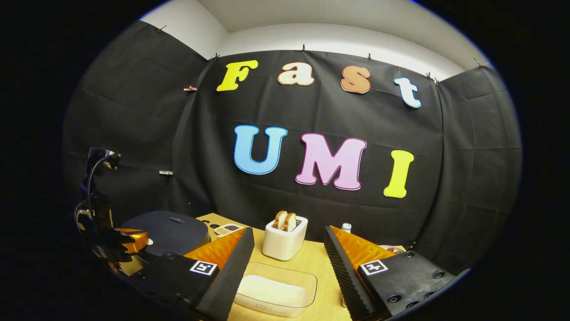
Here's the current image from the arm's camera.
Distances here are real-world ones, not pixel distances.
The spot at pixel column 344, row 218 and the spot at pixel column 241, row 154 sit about 73.9 centimeters from each other.
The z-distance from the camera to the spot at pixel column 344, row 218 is 77.4 centimeters.
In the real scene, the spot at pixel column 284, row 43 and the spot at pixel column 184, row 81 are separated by 94.2 centimeters, point to point.
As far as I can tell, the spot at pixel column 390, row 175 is 74.6 centimeters from the camera.
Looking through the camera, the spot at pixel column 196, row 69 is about 96.7 centimeters away.
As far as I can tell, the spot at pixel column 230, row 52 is 114.5 centimeters from the camera.
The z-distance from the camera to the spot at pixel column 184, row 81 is 87.8 centimeters.
